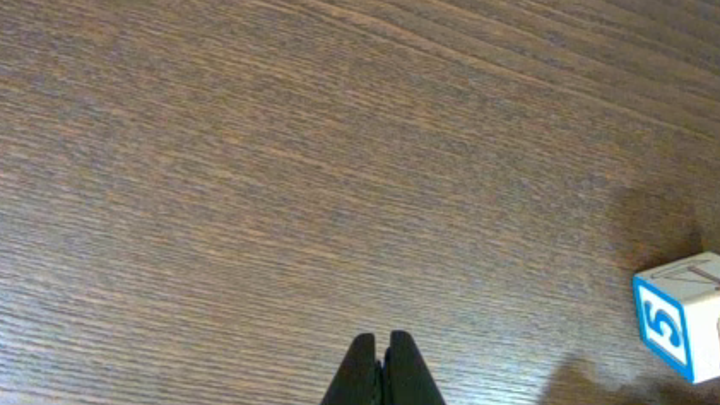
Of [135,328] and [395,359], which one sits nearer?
[395,359]

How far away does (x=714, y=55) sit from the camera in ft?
0.614

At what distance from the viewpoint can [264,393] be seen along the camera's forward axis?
20.2cm

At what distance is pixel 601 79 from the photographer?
18.6cm

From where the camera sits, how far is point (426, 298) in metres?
0.199

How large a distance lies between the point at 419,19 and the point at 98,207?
4.74 inches

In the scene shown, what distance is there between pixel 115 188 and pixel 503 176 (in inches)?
5.07

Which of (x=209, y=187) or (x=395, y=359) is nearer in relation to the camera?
(x=395, y=359)

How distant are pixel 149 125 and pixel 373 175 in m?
0.074

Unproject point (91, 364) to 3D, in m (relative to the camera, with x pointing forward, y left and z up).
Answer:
(0.194, 0.090, -0.054)

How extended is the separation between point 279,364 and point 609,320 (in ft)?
0.401

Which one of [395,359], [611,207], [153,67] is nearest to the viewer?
[395,359]

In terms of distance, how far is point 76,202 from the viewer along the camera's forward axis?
0.598 ft

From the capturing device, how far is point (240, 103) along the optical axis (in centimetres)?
17.9

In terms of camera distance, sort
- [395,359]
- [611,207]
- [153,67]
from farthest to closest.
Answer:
[611,207] → [153,67] → [395,359]

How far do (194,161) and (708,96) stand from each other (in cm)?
18.1

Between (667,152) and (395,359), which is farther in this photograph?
(667,152)

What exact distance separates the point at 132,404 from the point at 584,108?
0.611 feet

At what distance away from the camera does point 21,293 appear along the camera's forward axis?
0.187m

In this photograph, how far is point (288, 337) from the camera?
0.198 m

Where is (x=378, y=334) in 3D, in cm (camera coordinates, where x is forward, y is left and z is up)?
(20.0, -0.7, -4.6)

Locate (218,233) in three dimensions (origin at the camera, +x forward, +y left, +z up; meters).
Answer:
(0.188, 0.047, -0.010)

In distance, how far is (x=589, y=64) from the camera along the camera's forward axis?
185 mm
